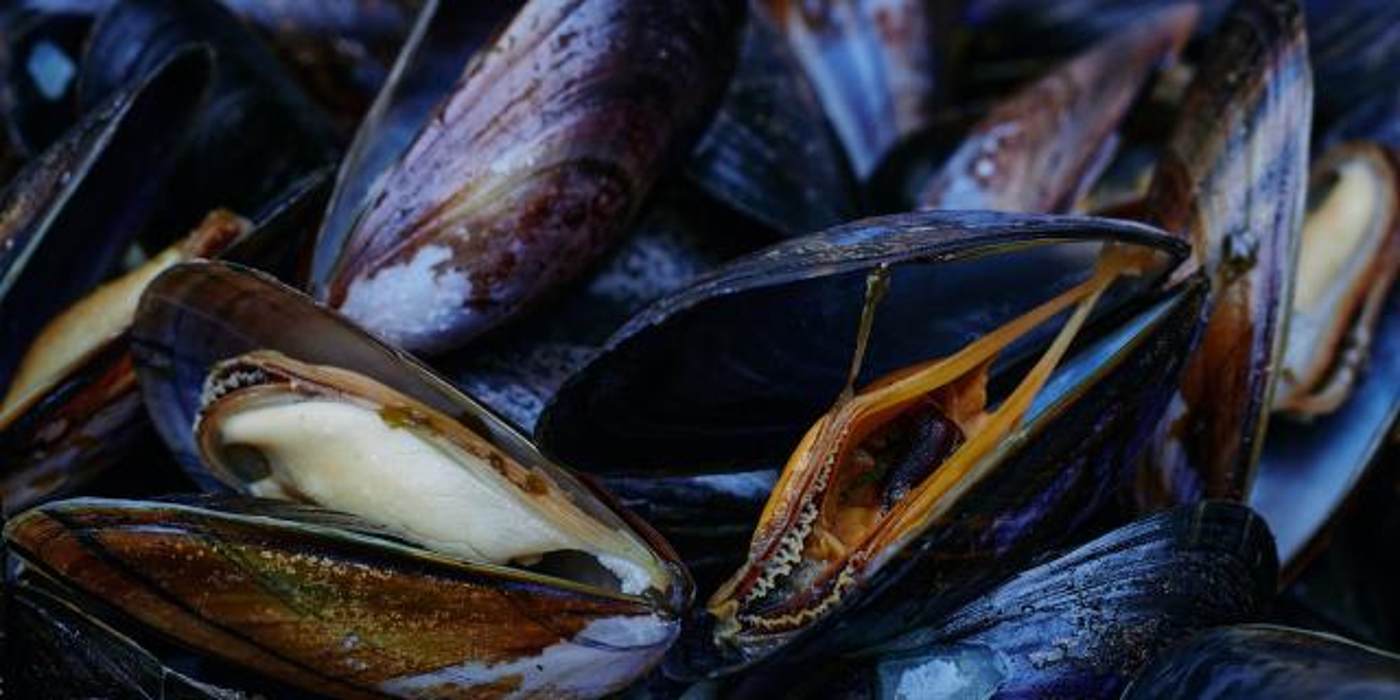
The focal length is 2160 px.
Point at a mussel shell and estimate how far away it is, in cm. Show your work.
Pixel: (803, 335)
Edge pixels: (537, 436), (1153, 230)
Apparent span = sqrt((1153 - 537)^2 + (436 - 230)^2) = 650 px
Actual span ≈ 6.0 cm
Distance = focal length * actual span / apparent span = 2160 * 6.0 / 650 = 19.9 cm
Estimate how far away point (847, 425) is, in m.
0.19
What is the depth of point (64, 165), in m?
0.22
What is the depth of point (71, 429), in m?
0.21
